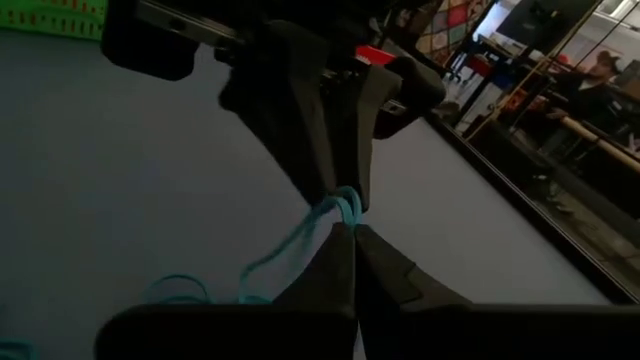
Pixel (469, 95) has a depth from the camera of 349.7 cm.
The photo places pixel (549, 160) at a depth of 243.4 cm.
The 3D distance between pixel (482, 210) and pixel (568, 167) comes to 261.4 cm.
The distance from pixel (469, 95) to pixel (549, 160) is 131.9 cm.
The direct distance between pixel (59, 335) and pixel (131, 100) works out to 20.5 cm.
